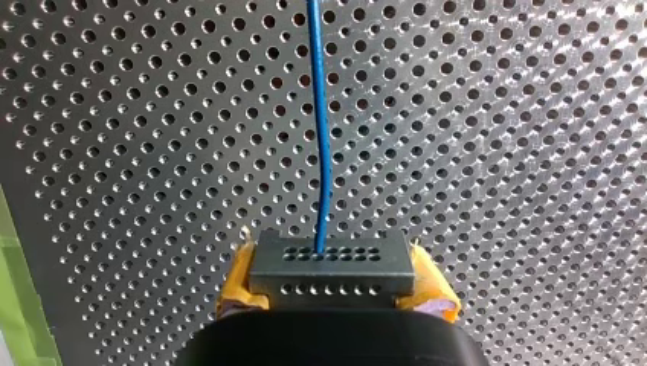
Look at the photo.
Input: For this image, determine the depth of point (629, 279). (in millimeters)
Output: 412 mm
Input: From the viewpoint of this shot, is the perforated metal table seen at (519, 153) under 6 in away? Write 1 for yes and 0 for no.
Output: 0
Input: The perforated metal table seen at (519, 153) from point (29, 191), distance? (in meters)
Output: 0.377 m
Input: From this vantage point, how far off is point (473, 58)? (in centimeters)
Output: 32.2 cm
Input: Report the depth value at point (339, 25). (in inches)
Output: 12.2 in
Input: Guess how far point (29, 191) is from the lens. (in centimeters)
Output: 35.3 cm
